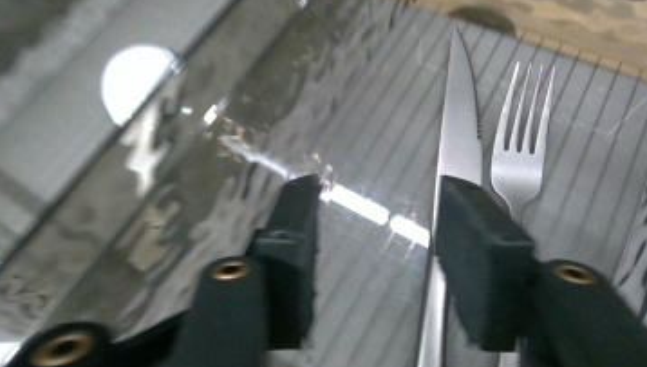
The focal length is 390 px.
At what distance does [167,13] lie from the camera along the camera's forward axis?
0.261 m

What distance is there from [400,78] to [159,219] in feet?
0.457

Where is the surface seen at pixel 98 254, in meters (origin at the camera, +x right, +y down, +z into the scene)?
(-0.082, 0.026, 0.146)

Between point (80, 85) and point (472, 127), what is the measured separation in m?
0.231

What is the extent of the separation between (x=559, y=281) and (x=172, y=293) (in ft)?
0.543

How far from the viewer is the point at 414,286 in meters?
0.170

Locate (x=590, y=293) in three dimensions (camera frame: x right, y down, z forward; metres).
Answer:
(0.043, 0.018, 0.061)

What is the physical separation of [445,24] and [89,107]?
0.705 ft

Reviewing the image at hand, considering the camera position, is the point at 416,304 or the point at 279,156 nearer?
the point at 416,304

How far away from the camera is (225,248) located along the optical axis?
0.185m

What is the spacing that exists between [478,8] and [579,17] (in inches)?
2.01

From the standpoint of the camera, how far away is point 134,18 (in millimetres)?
263

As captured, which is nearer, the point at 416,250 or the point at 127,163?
the point at 127,163

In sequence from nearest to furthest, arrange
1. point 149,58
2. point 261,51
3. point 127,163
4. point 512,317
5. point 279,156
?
point 512,317 → point 127,163 → point 261,51 → point 279,156 → point 149,58

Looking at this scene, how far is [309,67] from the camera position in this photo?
18.6cm

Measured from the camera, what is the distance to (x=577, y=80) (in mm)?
196

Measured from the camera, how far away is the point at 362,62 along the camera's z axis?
21.7 centimetres

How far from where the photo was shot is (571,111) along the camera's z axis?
0.190m

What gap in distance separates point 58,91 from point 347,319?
8.72 inches

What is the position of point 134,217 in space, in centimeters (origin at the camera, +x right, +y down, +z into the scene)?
(-7.1, 1.3, 15.2)

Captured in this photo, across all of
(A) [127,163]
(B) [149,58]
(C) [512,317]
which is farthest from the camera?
(B) [149,58]

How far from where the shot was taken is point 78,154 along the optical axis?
8.82 inches

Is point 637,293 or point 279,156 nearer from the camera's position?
point 637,293
